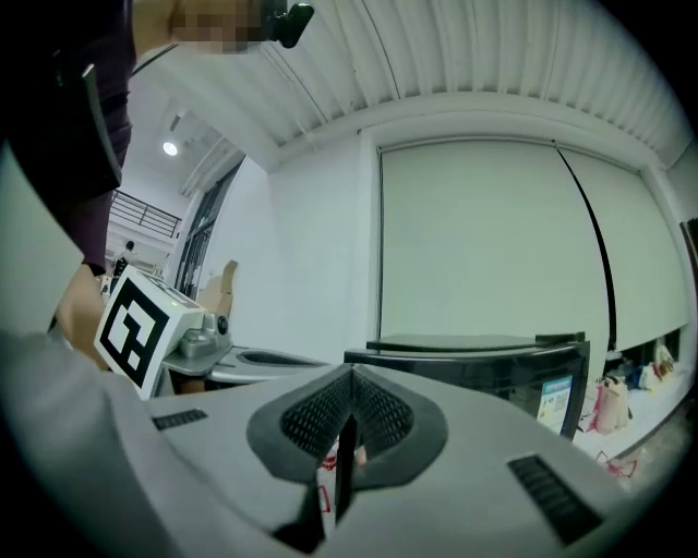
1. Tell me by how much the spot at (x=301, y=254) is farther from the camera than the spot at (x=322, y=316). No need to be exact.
167 millimeters
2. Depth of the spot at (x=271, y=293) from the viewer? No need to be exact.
1146 millimeters
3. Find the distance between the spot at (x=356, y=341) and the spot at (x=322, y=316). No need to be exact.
254 millimeters
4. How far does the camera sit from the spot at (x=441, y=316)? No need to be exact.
818 millimeters
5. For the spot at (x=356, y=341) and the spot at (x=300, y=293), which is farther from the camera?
The spot at (x=300, y=293)
